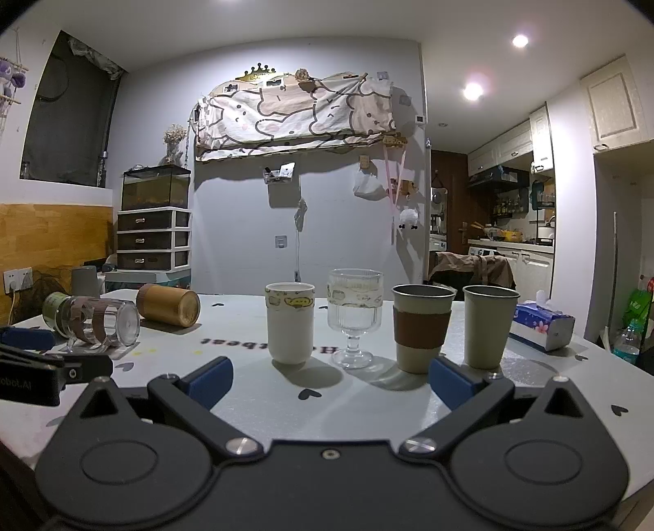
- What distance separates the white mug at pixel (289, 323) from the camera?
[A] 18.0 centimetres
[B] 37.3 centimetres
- B
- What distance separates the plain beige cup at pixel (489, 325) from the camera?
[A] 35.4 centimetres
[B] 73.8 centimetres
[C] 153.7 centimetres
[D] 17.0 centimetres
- A
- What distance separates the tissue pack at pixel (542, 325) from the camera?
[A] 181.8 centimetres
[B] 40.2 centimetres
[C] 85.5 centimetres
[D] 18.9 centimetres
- B
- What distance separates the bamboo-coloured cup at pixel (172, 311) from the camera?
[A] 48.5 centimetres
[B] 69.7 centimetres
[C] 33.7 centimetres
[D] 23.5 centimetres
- A
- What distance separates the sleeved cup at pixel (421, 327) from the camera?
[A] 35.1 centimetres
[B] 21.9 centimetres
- A
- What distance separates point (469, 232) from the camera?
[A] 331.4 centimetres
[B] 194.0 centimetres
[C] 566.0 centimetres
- A
